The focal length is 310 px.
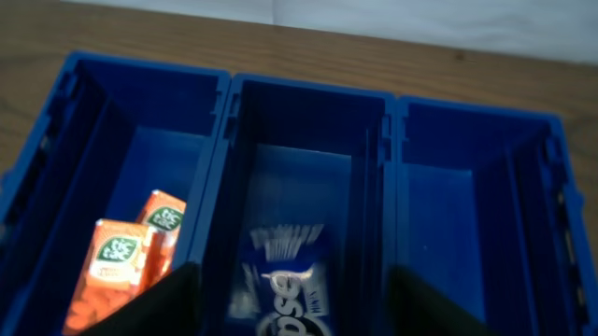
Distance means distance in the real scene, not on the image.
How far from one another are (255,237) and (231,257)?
21mm

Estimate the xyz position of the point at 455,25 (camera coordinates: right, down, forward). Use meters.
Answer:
(0.143, -0.132, 0.276)

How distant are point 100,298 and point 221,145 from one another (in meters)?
0.109

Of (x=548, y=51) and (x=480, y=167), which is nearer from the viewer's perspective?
(x=480, y=167)

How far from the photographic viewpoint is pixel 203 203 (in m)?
0.154

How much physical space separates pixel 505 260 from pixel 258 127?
0.636 ft

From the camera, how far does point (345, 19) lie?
0.288m

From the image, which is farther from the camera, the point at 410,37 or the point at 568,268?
the point at 410,37

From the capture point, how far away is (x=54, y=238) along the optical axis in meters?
0.173

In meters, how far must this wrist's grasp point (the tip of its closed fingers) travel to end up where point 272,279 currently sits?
0.095

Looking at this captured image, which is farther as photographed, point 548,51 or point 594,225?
point 548,51

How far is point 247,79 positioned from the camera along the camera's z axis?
18.5 cm

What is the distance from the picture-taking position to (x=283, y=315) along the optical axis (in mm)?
181

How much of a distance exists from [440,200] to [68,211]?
261 millimetres

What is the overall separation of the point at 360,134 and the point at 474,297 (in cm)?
14.3

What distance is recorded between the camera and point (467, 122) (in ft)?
0.642

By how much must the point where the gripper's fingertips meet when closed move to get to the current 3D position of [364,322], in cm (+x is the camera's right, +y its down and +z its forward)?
(3.6, 5.1, 6.4)

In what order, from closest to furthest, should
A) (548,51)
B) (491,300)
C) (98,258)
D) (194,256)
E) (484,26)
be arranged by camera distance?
(194,256), (98,258), (491,300), (484,26), (548,51)

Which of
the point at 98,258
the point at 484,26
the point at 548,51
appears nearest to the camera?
the point at 98,258

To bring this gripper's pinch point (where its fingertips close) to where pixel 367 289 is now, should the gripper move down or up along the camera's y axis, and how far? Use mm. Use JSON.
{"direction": "down", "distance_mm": 34}

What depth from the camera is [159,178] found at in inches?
9.40

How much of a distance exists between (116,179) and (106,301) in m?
0.096

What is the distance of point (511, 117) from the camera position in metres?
0.187

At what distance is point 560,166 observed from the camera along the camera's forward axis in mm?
175

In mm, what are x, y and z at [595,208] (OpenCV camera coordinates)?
(251, 32, 257)

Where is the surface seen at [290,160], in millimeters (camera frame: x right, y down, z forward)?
(-6, -9, 252)

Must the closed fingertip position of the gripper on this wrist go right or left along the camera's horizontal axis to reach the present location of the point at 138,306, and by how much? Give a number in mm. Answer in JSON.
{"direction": "left", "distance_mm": 37}
